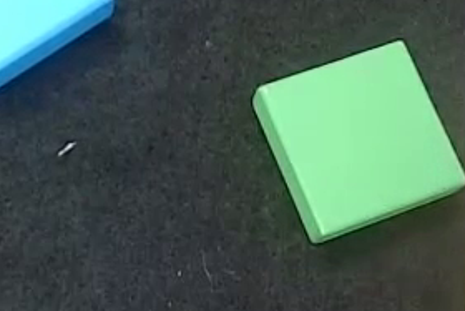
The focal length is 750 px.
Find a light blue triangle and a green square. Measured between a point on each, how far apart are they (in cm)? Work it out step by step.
Light blue triangle: pixel (5, 14), depth ≈ 15.9 cm
Green square: pixel (362, 135), depth ≈ 15.9 cm
Offset across the image ≈ 7.9 cm
Depth offset = 15.9 - 15.9 = 0.0 cm
Total distance = √(offset across the image² + depth offset²) = √(7.9² + 0.0²) = 7.9 cm
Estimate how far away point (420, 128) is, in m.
0.160
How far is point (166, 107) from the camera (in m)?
0.166
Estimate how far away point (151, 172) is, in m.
0.163
